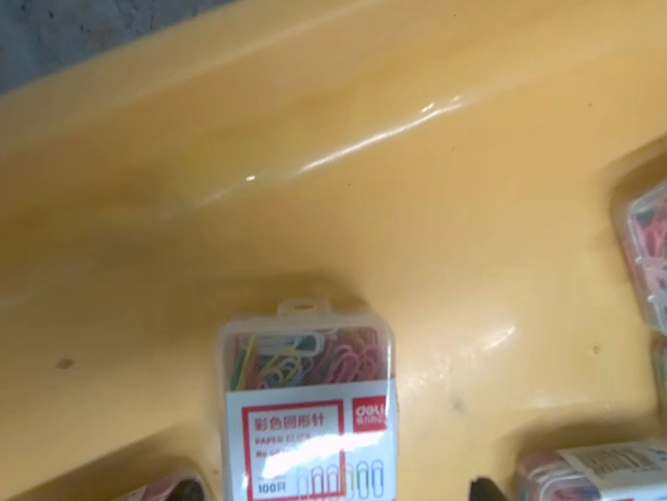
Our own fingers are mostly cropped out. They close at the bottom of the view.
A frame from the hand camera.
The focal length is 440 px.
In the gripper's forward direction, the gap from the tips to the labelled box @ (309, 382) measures 3.0 centimetres.
